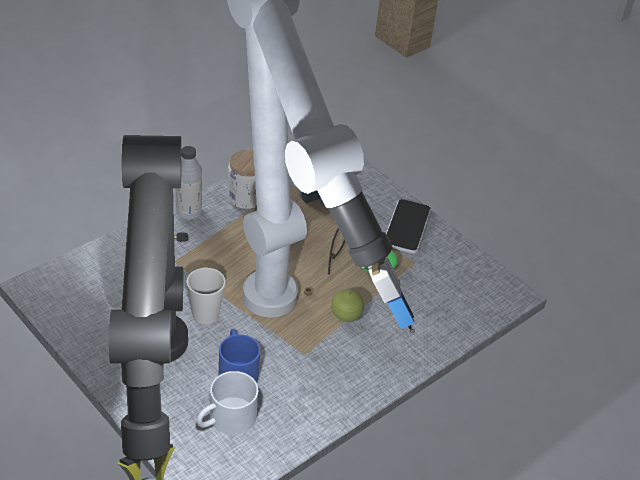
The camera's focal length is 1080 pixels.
For a two-finger grasp, how wide is the phone near <408, 225>? Tell me briefly. Around 0.08 metres, I'd say.
Checking: how far is the mug near <239, 354> from my camera right now? Tell me briefly. Estimated at 2.05 metres.
